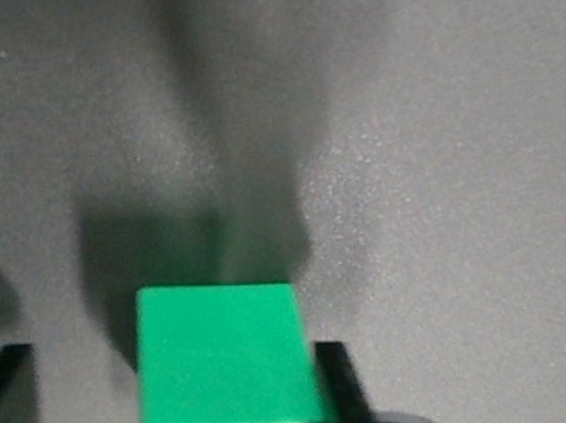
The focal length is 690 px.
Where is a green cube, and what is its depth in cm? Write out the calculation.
Location: (220, 395)
Edge pixels: (140, 402), (322, 396)
Apparent span = sqrt((322 - 140)^2 + (402 - 396)^2) = 182 px
True span ≈ 3.6 cm
Depth = focal length * true span / apparent span = 690 * 3.6 / 182 = 13.6 cm
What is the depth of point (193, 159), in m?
0.133
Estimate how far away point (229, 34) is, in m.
0.117
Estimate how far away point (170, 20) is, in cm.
11.5
